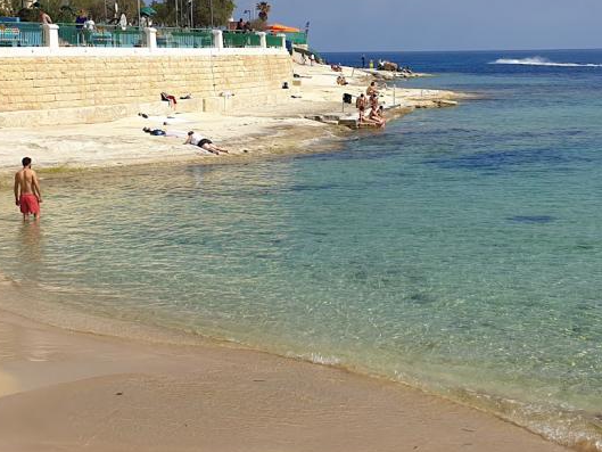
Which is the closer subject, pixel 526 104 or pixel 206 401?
pixel 206 401

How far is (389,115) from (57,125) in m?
22.2

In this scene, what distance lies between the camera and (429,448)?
8004mm

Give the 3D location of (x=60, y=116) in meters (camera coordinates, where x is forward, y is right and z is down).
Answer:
(33.32, -8.17, -3.71)

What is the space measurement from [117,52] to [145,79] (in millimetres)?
1827

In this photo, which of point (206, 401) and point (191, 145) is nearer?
point (206, 401)

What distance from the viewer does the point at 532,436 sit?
8266 mm

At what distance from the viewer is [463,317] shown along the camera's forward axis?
12.1 meters

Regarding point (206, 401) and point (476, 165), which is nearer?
point (206, 401)

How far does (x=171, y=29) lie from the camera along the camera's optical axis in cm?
4215

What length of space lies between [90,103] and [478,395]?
28.8 meters

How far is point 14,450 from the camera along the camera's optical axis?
8006 millimetres

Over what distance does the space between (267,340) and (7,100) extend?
925 inches

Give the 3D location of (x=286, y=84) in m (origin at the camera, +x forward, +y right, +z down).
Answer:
(55.14, -0.80, -8.07)

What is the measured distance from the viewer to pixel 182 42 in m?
42.7

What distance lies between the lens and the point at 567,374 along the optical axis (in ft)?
32.2

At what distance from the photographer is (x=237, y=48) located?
4808cm

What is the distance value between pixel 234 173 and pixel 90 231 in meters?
9.47

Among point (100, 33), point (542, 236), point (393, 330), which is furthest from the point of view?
point (100, 33)

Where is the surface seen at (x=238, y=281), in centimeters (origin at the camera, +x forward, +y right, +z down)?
(1441, -93, 84)

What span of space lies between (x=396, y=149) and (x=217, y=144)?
21.7 feet

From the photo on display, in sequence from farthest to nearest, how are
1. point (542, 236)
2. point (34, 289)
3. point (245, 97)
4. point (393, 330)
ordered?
point (245, 97) > point (542, 236) > point (34, 289) > point (393, 330)

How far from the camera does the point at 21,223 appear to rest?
1928 centimetres
